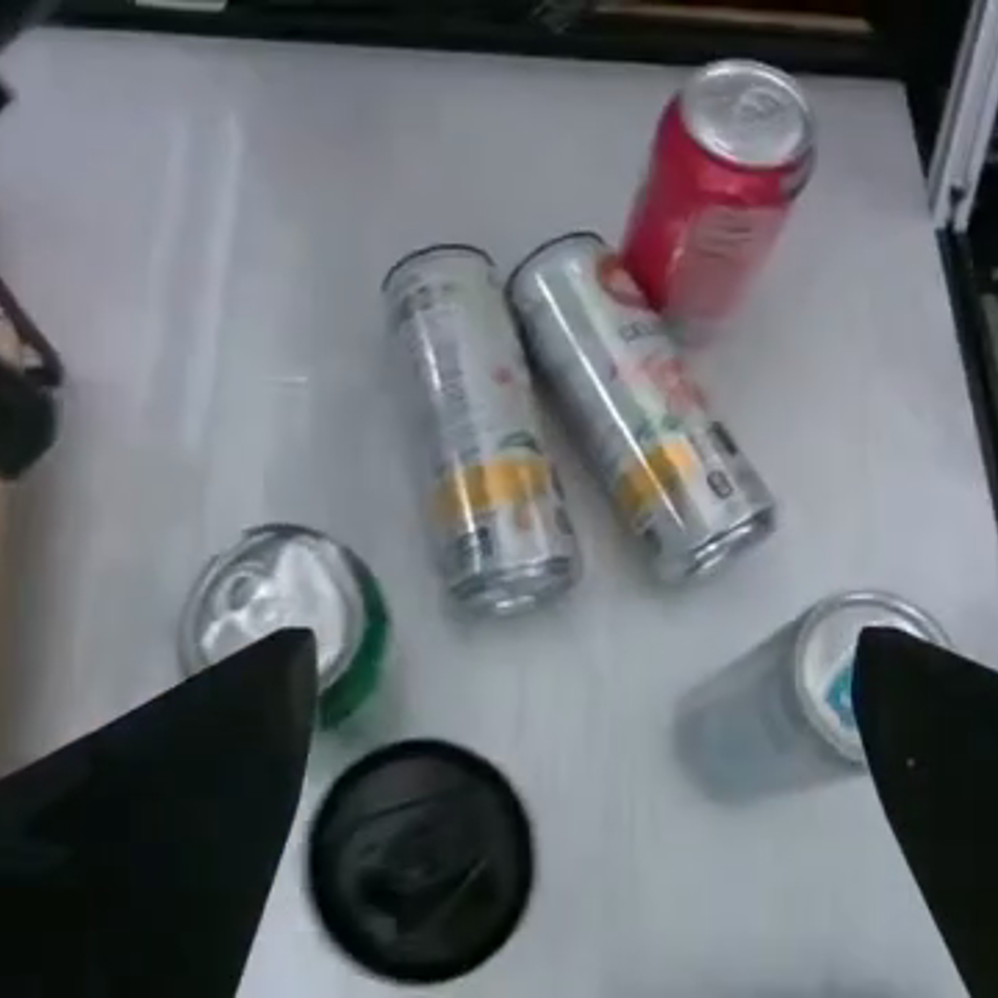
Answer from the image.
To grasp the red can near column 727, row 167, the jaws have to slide right.
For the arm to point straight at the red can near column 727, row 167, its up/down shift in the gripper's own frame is 6.1 cm up.
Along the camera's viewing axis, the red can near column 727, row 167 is 34.5 cm out.
